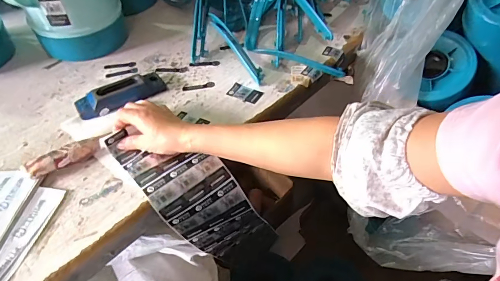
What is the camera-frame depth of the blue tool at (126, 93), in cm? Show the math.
Edges: (76, 110), (162, 78)
Actual size across the line of sight ≈ 14.4 cm
Size in pixels = √((162 − 76)² + (110 − 78)²) = 92 px
Focal length ≈ 340 px
Distance from the camera = focal length × actual size / size in pixels = 340 × 14.4 / 92 = 53.2 cm
